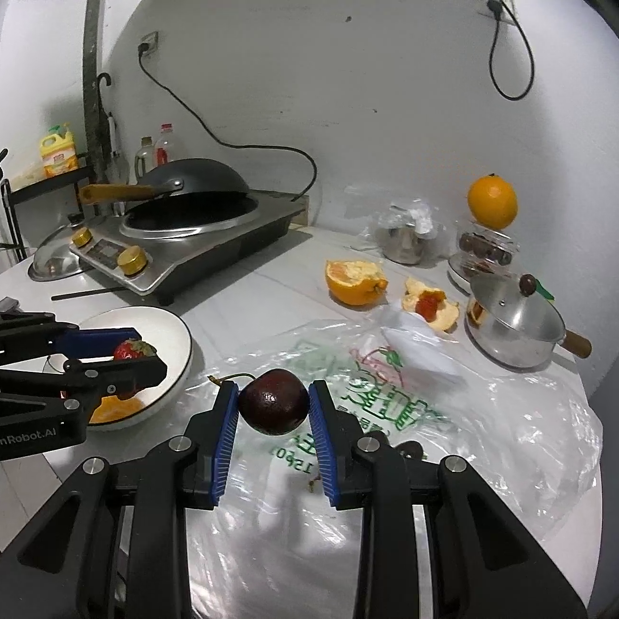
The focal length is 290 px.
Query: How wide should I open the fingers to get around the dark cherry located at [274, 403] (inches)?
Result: 1.1
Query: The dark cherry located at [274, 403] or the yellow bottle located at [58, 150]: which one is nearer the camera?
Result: dark cherry
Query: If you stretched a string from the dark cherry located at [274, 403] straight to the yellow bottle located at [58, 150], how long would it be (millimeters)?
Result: 1205
